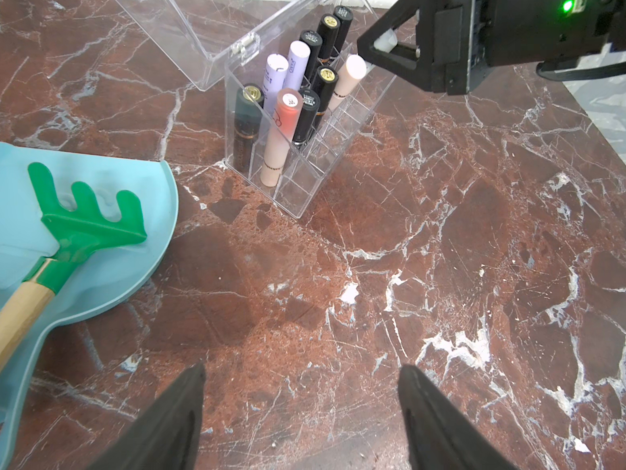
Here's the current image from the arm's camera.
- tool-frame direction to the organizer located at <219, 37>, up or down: Up.
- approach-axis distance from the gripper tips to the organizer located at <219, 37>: 12 in.
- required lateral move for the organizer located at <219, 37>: Left.
